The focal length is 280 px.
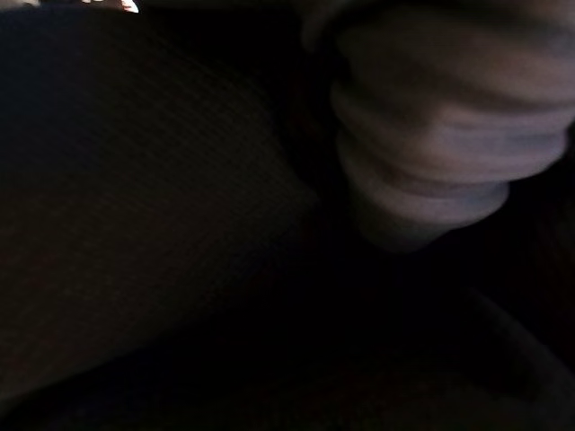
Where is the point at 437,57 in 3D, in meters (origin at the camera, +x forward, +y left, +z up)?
(0.066, -0.033, 0.041)

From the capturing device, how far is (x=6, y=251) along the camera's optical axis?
0.274 feet

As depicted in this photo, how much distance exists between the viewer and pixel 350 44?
2.71 inches

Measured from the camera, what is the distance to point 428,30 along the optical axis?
0.218ft

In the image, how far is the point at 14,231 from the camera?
85 mm

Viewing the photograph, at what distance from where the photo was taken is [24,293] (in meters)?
0.085

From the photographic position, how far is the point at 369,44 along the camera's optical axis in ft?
0.219

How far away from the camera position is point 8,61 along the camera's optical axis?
86 mm

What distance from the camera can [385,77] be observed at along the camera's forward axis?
69 mm

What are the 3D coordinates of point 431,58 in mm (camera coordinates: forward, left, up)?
(66, -32, 41)

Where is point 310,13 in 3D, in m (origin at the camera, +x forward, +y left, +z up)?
(0.068, -0.004, 0.052)

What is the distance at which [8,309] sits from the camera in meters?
0.083
